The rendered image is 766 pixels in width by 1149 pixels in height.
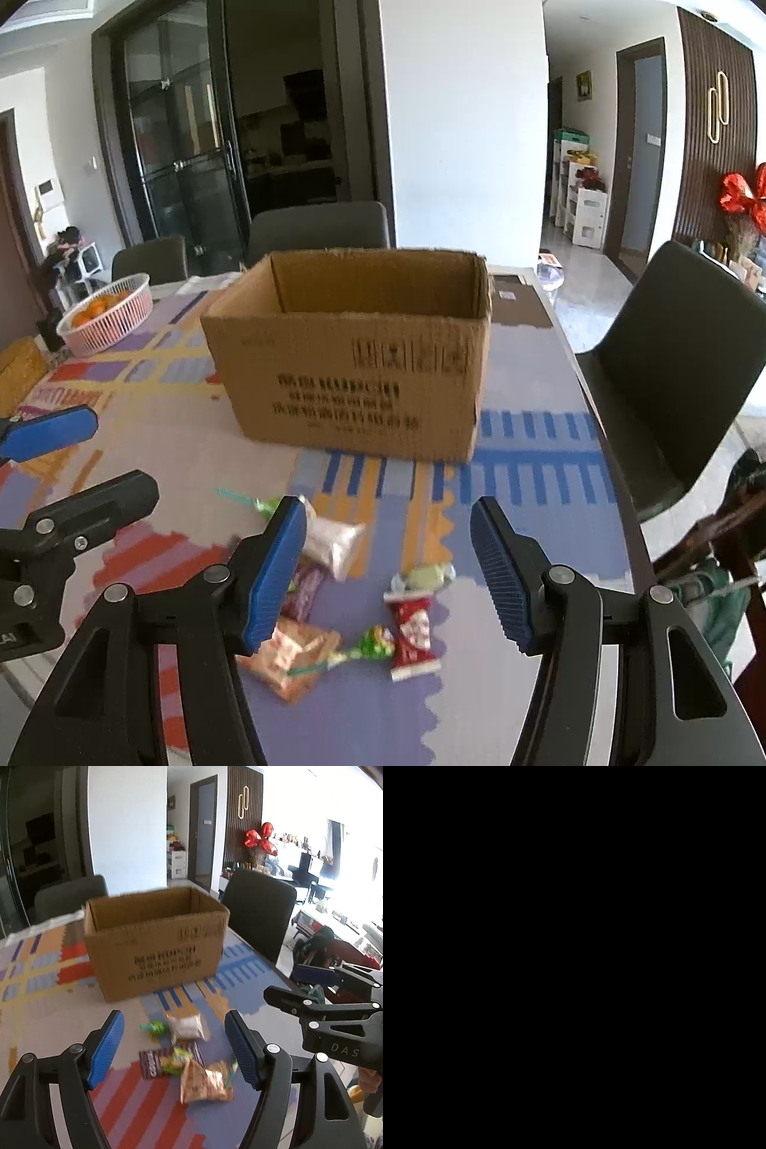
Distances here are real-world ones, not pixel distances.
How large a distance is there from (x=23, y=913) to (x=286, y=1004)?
1.863 m

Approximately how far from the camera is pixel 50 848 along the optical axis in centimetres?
208.5

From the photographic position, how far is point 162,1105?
0.186 meters

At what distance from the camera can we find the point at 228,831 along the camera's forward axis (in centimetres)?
210.7

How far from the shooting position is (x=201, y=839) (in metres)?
3.118

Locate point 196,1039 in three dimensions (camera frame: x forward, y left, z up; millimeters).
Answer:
(268, -9, -130)

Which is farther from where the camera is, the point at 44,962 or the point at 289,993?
the point at 44,962

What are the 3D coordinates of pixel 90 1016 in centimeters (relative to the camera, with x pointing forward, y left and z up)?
(28.3, 18.4, -10.9)

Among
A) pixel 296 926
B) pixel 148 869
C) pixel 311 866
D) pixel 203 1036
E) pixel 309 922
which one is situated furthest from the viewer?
pixel 311 866

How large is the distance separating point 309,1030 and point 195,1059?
0.198m

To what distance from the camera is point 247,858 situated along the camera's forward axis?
2.483 metres

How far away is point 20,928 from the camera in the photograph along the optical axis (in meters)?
1.092

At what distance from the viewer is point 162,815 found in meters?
1.101

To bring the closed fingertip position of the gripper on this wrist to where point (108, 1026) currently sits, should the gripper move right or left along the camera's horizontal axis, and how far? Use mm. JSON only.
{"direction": "left", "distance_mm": 35}

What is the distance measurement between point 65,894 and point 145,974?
682 millimetres

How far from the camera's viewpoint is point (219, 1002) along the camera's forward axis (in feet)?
1.110

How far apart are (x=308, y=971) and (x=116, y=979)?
0.913ft

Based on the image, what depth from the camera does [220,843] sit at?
7.532ft

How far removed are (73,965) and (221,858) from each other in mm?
2638

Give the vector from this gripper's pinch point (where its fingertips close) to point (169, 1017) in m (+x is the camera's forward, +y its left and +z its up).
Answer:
(0.153, 0.023, -0.055)

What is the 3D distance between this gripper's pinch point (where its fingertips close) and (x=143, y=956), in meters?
0.165

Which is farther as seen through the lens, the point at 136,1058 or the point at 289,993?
the point at 136,1058

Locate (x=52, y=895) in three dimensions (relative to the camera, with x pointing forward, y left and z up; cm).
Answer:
(61.5, 62.7, 29.6)

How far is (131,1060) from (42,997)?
25.7cm

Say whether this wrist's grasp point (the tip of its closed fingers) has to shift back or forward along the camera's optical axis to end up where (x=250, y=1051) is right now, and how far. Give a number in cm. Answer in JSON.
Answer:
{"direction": "back", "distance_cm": 5.2}

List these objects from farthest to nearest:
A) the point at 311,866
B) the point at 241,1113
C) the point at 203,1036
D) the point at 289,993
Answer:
the point at 311,866 > the point at 203,1036 > the point at 241,1113 > the point at 289,993
